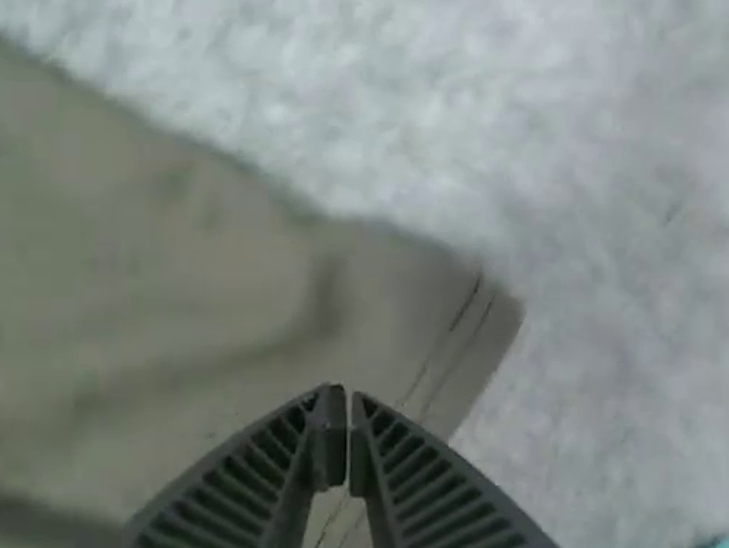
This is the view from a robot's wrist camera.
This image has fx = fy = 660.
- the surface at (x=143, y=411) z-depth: 18.9 cm
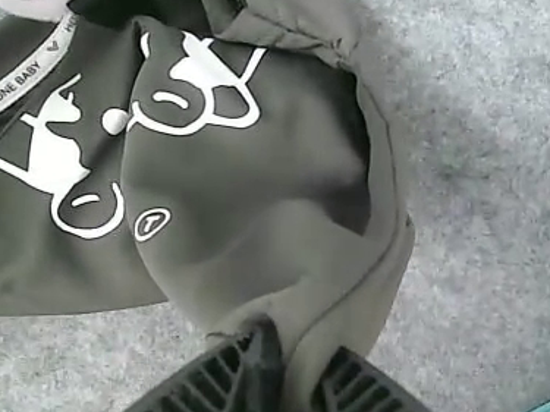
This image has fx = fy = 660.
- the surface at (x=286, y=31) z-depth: 24.8 cm
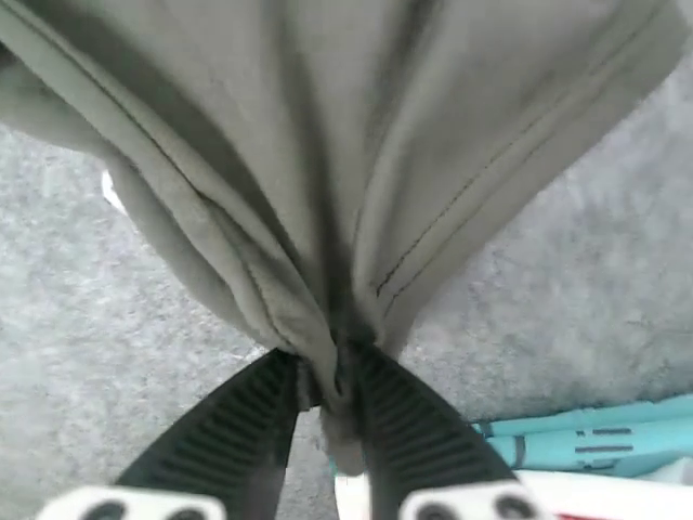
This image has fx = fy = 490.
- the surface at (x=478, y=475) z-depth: 8.2 cm
